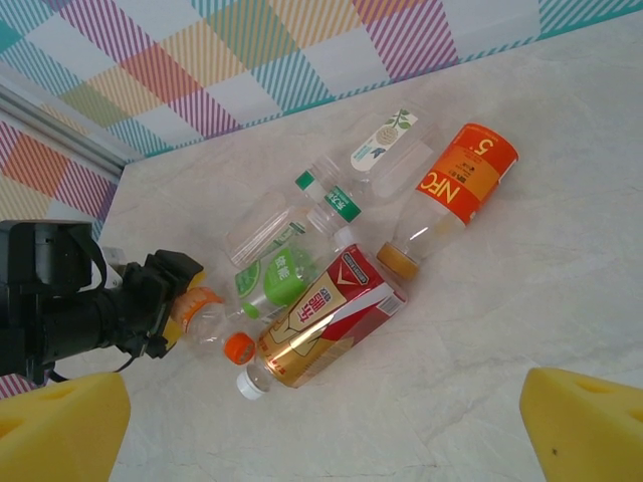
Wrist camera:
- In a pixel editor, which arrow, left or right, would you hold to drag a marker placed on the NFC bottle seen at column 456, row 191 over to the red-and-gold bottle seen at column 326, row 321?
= left
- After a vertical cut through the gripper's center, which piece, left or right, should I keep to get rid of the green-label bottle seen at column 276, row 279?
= right
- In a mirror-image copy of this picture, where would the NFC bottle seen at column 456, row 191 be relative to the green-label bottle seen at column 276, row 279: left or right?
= left
